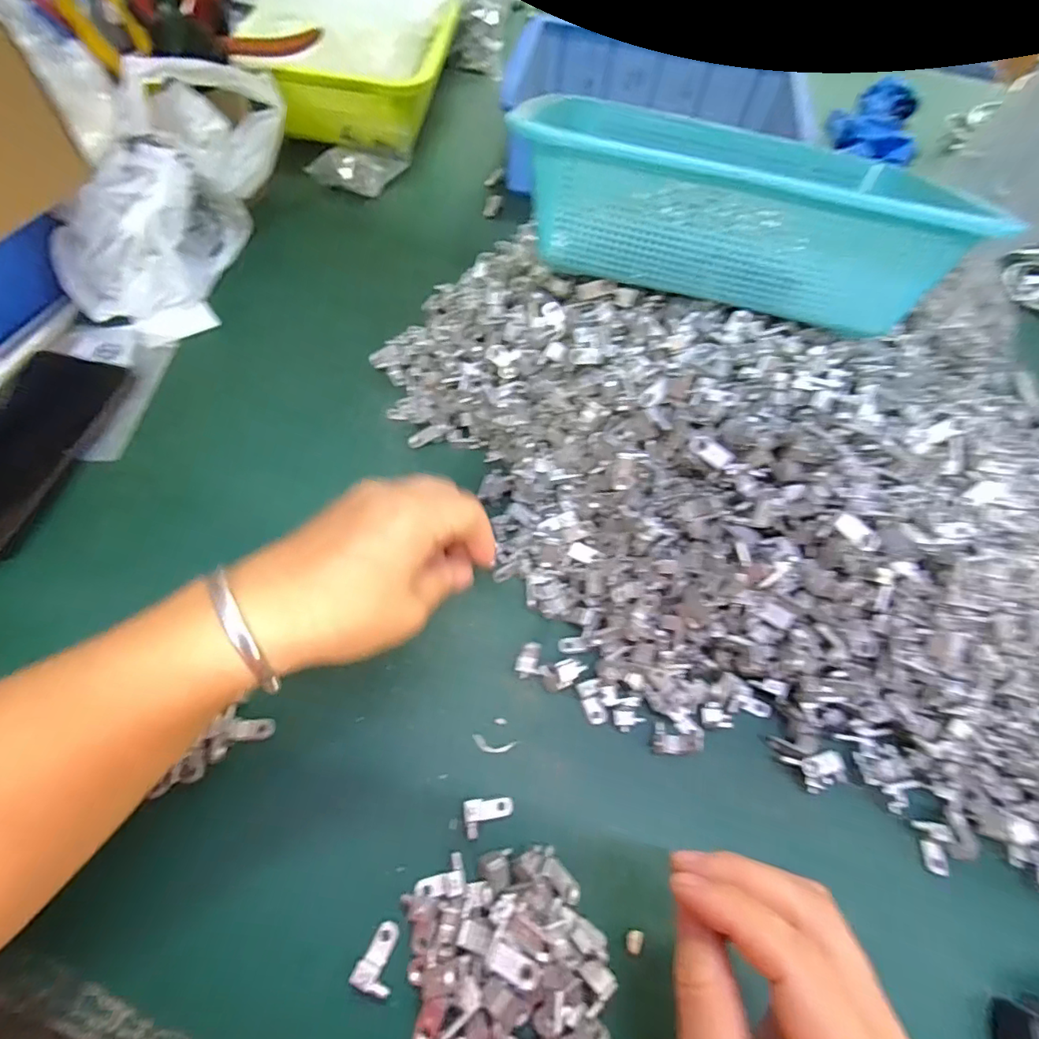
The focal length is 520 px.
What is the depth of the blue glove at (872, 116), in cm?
64.3
